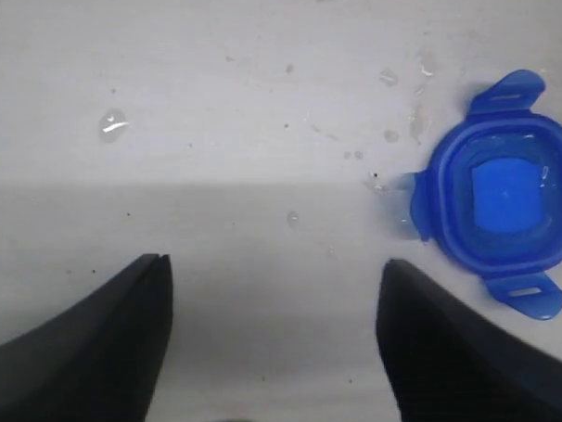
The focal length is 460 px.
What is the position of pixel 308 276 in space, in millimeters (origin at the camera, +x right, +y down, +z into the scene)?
(13, 32, 222)

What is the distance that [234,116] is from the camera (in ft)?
0.700

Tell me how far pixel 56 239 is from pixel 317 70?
5.63 inches

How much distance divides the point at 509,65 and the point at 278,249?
14.9cm

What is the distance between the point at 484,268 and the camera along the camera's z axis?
8.89 inches

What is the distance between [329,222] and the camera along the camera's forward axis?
22.2 cm

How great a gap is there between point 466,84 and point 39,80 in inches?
7.92

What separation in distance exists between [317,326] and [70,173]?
5.29 inches

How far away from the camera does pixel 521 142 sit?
0.228 meters

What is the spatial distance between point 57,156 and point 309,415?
0.551 feet

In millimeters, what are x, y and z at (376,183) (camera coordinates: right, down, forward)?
(47, -14, 224)

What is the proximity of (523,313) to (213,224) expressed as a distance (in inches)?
6.35

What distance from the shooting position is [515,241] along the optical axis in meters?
0.230

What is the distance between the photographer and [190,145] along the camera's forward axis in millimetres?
211

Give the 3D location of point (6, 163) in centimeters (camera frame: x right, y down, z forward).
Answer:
(-12.0, -2.1, 20.1)

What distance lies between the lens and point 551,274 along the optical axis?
0.237m

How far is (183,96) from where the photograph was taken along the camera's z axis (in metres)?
0.210

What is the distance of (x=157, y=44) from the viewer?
0.207m
